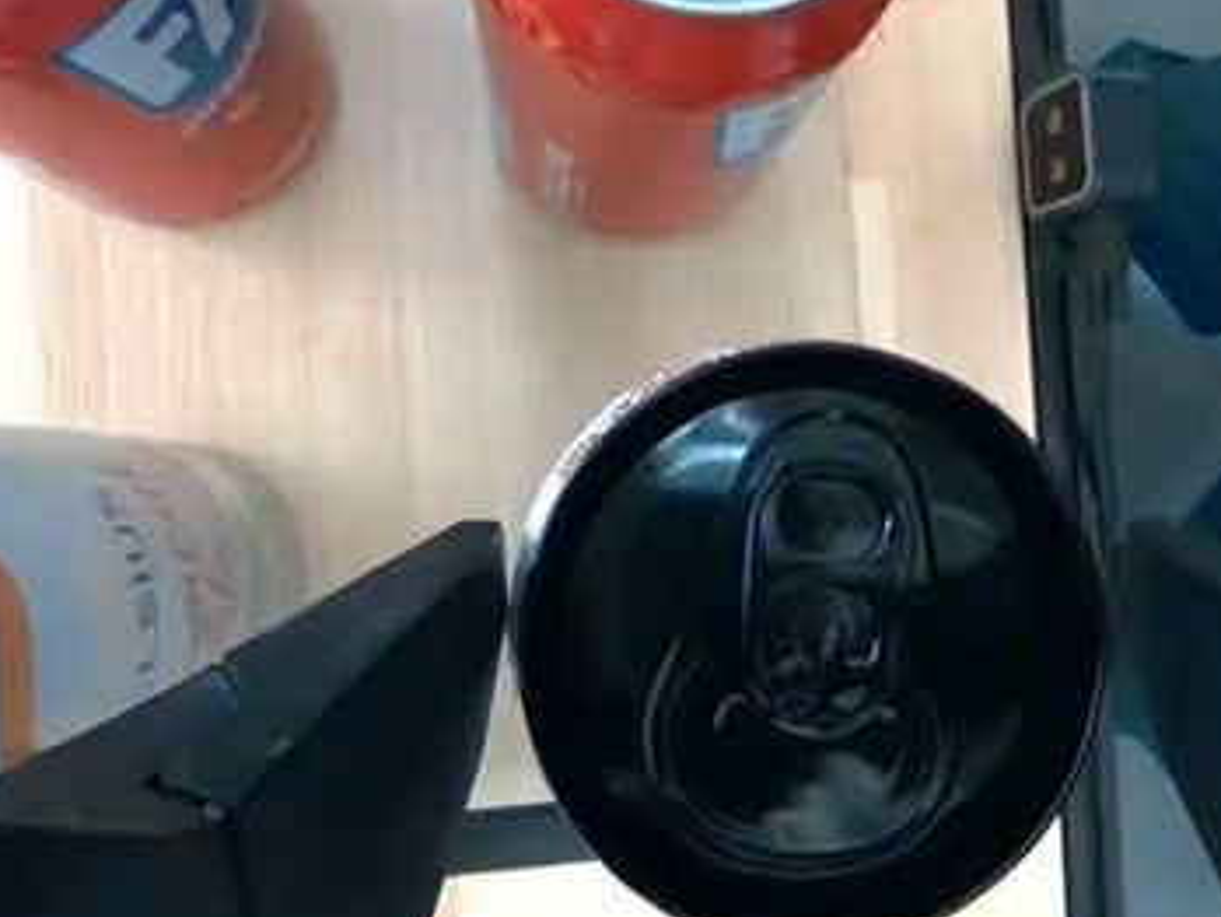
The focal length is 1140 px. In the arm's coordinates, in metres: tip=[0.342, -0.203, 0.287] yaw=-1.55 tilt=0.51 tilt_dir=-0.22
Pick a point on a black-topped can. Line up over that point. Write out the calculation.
Black-topped can: at (802, 701)
Going straight down, the gripper lands at: (825, 574)
Error right in the image: about -0.003 m
Error up in the image: about -0.011 m
Image right, in the arm's axes = (cos(yaw), sin(yaw)) = (cos(-1.55), sin(-1.55)) = (0.021, -1.000)
Image up, in the arm's axes = (-sin(yaw), cos(yaw)) = (1.000, 0.021)
Move = error right * image right + error up * image up = -0.003 * (0.021, -1.000) + (-0.011) * (1.000, 0.021) = (-0.011, 0.003) m
New position = tip + move = (0.342, -0.203) + (-0.011, 0.003) = (0.331, -0.200) m
Length of the move = sqrt((-0.011)^2 + 0.003^2) = 0.011 m
Lined up to begin with (within 0.02 m)? 0.011 < 0.02, so yes
